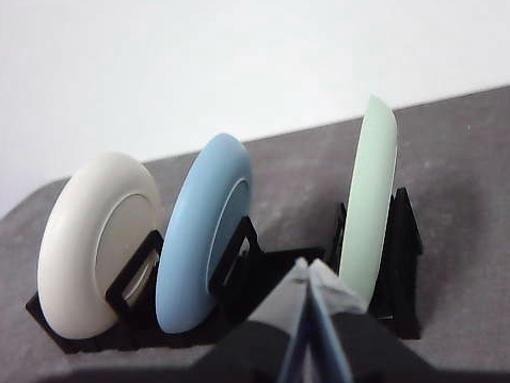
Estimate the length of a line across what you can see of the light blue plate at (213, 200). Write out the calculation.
True span ≈ 18.3 cm
Edges: (166, 330), (237, 139)
Span in pixels = √((237 − 166)² + (330 − 139)²) = 204 px
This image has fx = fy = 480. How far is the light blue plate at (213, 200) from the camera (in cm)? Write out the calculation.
Distance from the camera = focal length × true span ÷ span in pixels = 480 × 18.3 ÷ 204 = 43.1 cm
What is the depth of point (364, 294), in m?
0.353
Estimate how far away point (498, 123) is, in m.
0.649
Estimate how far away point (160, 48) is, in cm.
83.5
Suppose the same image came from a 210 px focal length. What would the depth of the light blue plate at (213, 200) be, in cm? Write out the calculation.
Distance from the camera = focal length × true span ÷ span in pixels = 210 × 18.3 ÷ 204 = 18.8 cm
